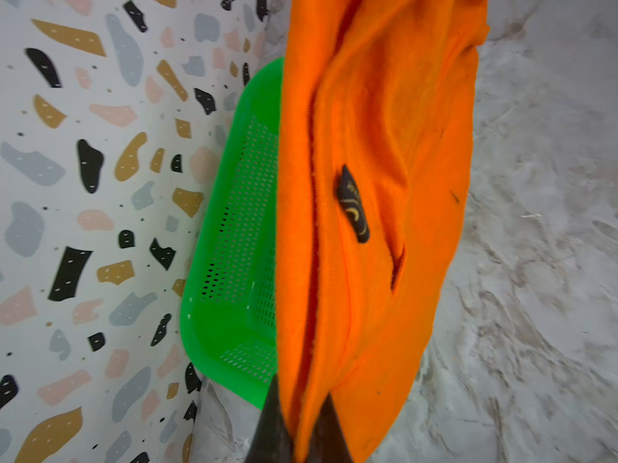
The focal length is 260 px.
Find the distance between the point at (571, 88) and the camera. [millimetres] 292 mm
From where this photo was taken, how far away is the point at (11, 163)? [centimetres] 21.3 cm
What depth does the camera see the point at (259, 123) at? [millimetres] 335 mm
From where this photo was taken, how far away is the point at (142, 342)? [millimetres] 320 mm
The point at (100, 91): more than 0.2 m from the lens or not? Yep
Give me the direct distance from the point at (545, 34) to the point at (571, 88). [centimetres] 7.3 cm
